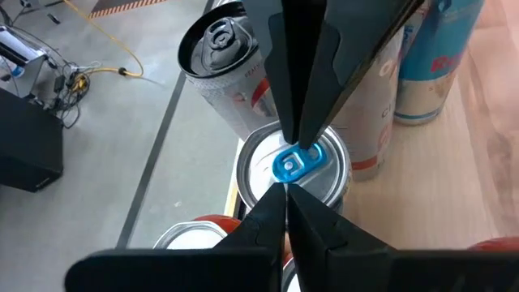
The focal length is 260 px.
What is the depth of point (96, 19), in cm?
273.6
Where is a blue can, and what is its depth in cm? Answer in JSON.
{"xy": [433, 57], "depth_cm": 16.4}
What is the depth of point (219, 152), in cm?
141.5
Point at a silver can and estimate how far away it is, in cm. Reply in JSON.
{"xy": [274, 161], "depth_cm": 11.8}
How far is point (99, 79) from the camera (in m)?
2.208
